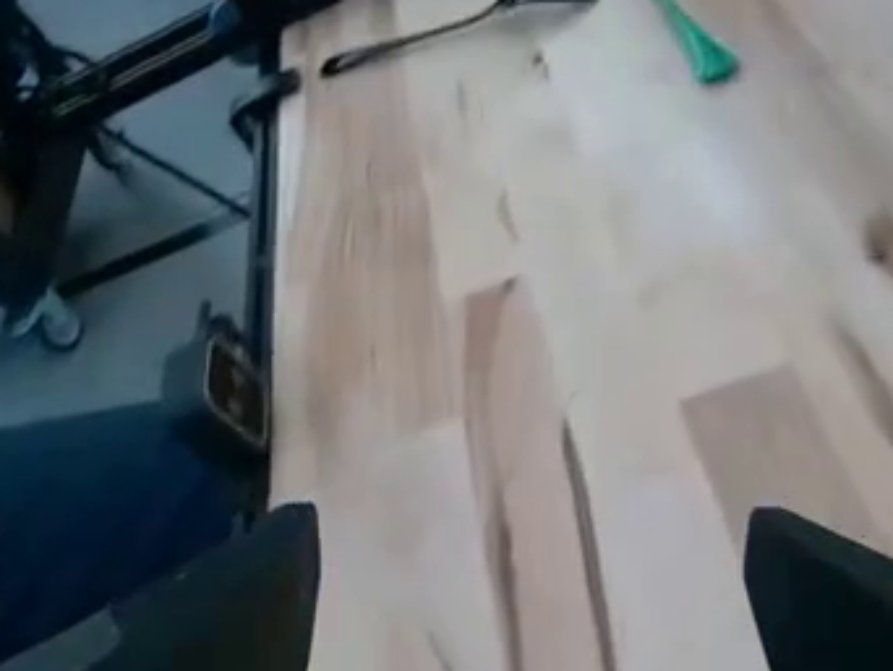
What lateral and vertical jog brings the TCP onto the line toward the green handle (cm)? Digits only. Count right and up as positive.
(+12.0, +6.6)
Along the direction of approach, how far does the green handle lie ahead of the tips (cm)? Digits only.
38.3
